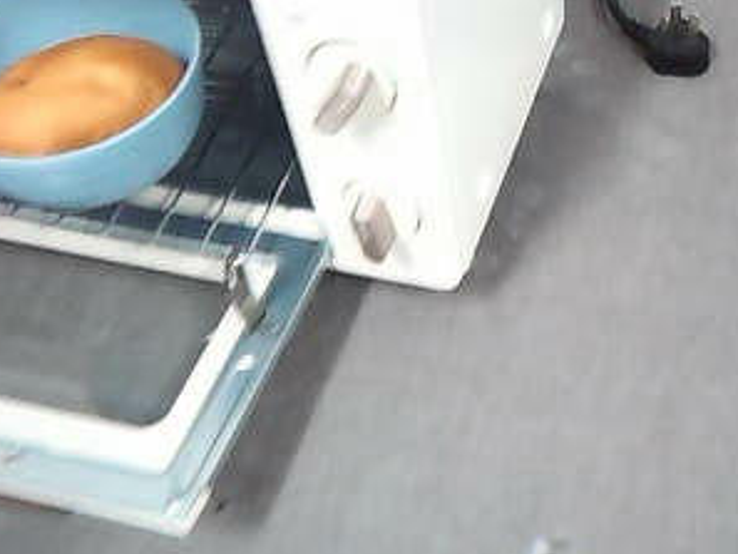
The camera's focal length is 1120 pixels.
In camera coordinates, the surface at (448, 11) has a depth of 444 millimetres.
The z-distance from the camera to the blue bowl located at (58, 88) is 496 millimetres.
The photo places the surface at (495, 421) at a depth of 523 millimetres.
